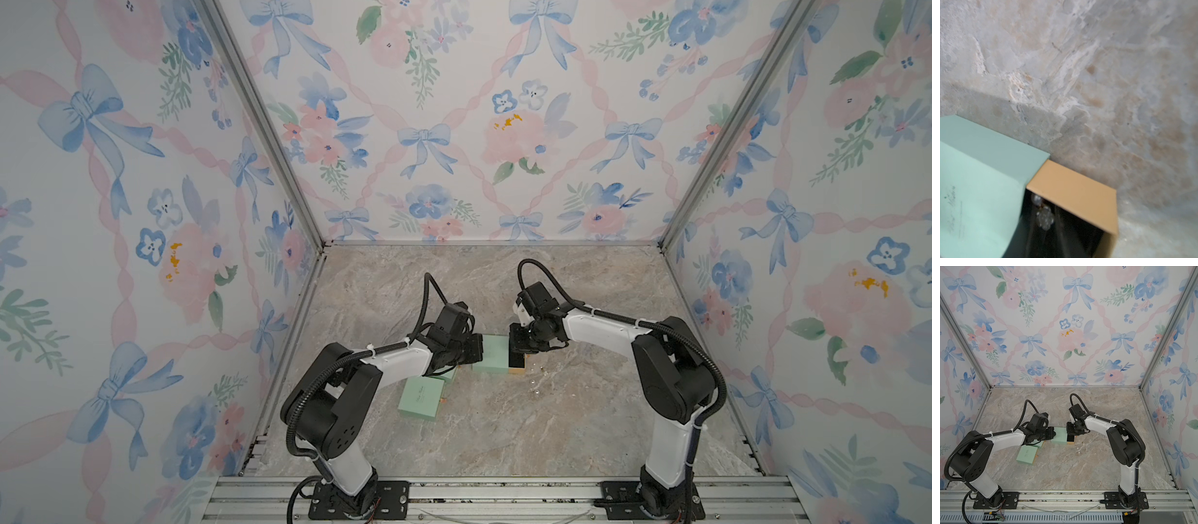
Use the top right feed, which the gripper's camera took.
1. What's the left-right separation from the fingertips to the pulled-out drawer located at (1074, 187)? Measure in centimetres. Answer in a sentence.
The TCP must translate sideways to align with the pulled-out drawer located at (1074, 187), by 1.4 cm right.
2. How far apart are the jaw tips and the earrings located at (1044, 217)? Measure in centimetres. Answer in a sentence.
Right now, the earrings located at (1044, 217) is 0.7 cm from the gripper tips.
